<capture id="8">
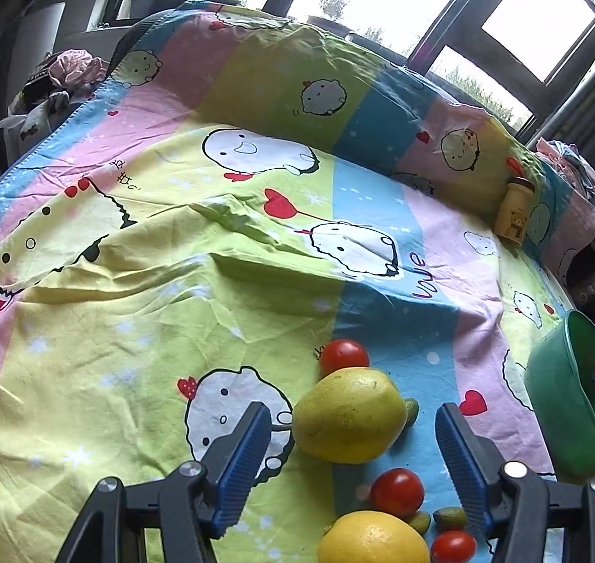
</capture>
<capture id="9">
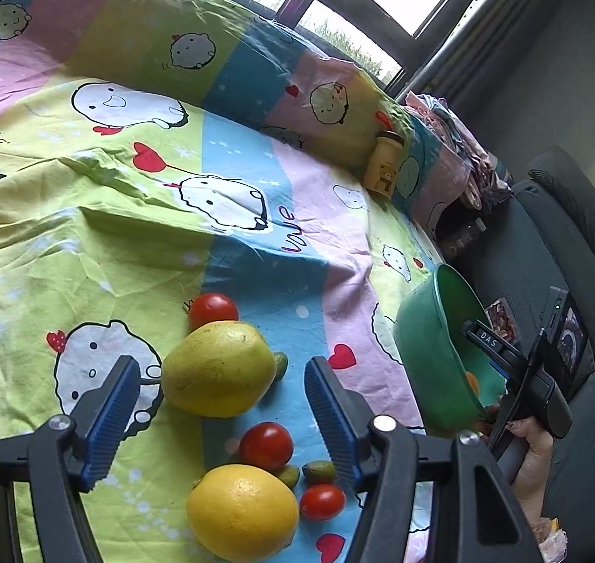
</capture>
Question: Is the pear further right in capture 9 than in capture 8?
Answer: no

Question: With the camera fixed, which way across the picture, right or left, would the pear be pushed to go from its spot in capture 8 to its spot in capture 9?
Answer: left

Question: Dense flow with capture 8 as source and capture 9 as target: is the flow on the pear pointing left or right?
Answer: left

